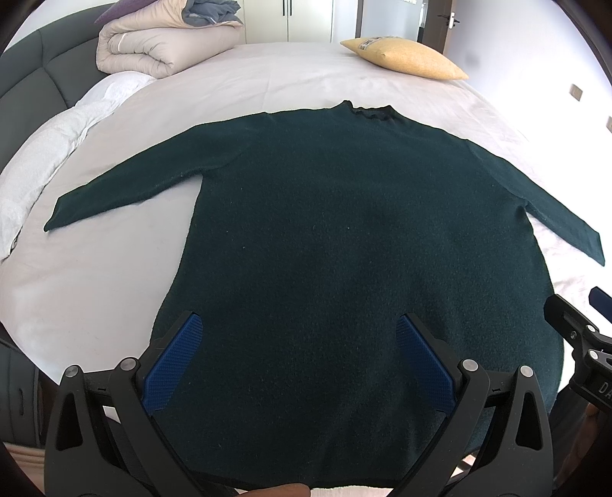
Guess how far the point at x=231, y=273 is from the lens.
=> 0.244 m
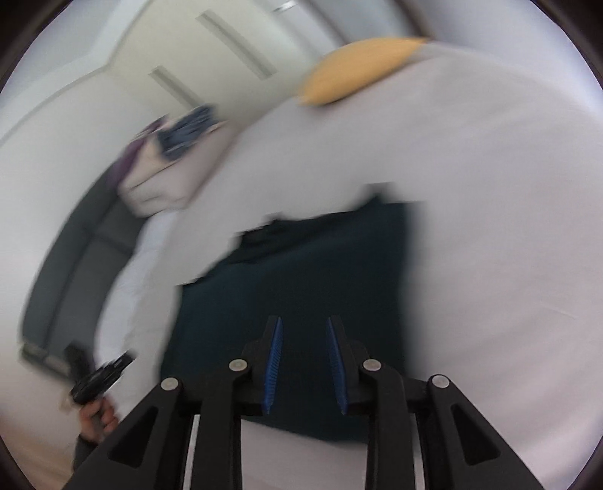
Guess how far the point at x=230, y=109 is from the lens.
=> 1.840 m
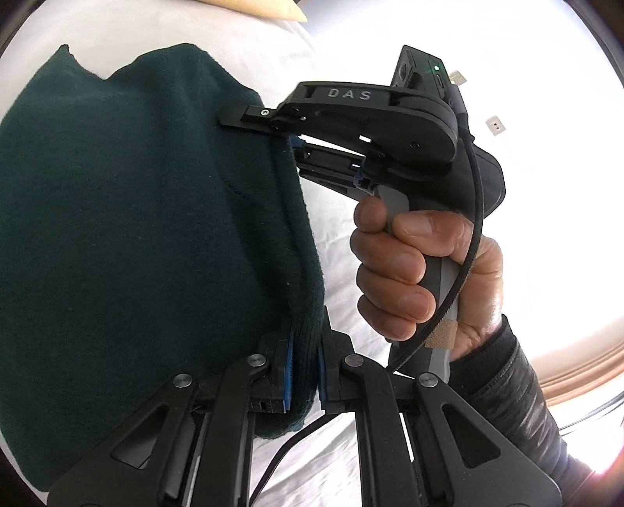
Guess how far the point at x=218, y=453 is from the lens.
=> 0.037 m
